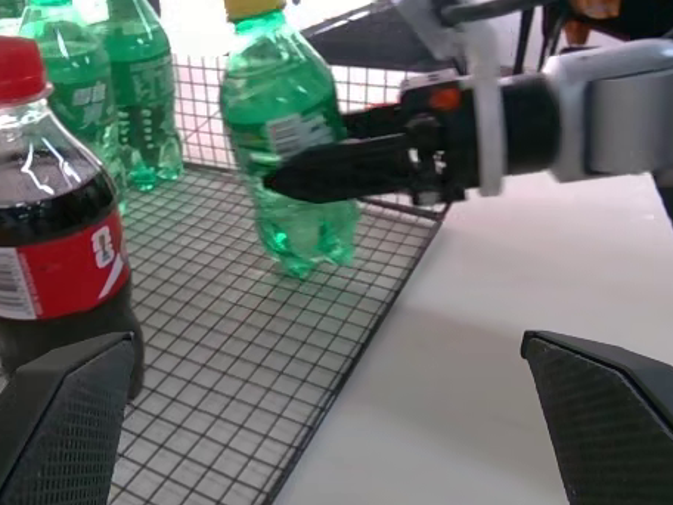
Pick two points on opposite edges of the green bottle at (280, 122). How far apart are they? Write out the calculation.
Real span ~ 5.9 cm
Edge pixels: (225, 133), (338, 111)
Span in the image = sqrt((338 - 225)**2 + (133 - 111)**2) = 115 px
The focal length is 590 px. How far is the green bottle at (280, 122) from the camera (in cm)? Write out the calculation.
Distance = focal length * real span / span in the image = 590 * 5.9 / 115 = 30.3 cm
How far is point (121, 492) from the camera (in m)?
0.24
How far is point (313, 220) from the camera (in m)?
0.32
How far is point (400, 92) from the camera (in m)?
0.30
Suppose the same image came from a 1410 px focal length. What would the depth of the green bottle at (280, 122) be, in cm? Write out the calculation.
Distance = focal length * real span / span in the image = 1410 * 5.9 / 115 = 72.3 cm
